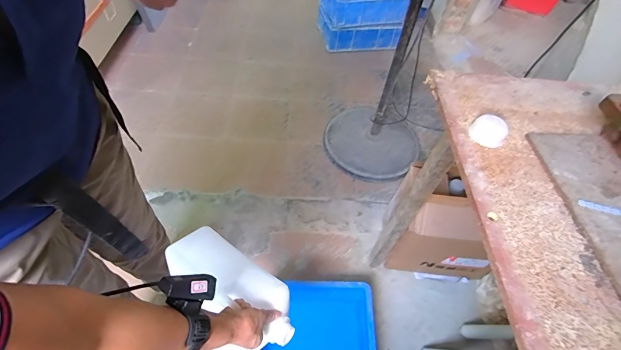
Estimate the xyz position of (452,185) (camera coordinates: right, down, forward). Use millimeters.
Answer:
(471, 36, 1097)

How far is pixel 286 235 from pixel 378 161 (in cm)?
54.4

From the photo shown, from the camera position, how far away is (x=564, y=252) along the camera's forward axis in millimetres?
369

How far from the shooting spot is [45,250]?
451 millimetres

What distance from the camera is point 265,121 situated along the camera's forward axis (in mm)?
1660

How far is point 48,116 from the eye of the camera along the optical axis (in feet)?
0.854

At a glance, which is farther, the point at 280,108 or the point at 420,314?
the point at 280,108

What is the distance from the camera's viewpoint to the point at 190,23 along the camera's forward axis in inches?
83.77

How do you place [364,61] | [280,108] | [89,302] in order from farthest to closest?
[364,61], [280,108], [89,302]

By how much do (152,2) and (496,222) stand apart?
64.1 cm

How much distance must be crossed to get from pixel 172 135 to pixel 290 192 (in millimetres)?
681

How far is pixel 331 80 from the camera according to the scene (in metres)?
1.914

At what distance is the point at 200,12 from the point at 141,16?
1.313 feet

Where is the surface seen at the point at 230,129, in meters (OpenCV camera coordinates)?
(-0.397, -0.225, 1.654)

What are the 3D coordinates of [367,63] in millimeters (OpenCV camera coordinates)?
(353, -683, 2041)

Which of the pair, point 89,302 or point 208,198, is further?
point 208,198

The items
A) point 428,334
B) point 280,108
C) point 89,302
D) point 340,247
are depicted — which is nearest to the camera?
point 89,302

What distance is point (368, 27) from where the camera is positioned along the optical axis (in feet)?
6.462

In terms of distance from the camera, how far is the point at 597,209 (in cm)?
40.3

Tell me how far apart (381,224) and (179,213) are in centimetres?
79.8

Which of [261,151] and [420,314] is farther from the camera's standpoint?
[261,151]

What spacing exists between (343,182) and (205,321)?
3.460 ft

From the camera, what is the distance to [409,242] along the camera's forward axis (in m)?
1.075
